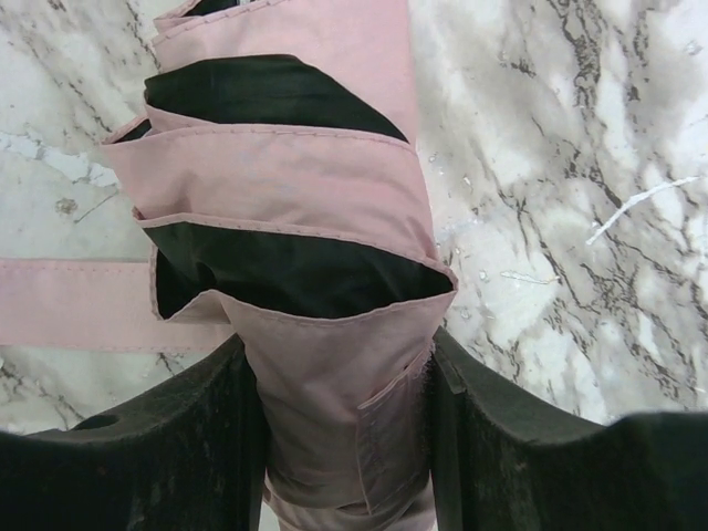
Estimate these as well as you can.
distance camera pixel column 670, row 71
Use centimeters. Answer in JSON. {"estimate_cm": 14.3}
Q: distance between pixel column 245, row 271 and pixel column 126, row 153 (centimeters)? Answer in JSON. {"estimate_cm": 3.7}
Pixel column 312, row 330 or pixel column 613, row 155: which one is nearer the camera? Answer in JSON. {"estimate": "pixel column 312, row 330"}
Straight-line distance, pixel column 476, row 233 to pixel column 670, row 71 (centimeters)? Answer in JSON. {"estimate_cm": 7.7}
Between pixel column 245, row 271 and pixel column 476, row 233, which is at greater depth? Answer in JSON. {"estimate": "pixel column 476, row 233"}
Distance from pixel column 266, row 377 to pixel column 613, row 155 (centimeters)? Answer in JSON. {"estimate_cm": 12.5}
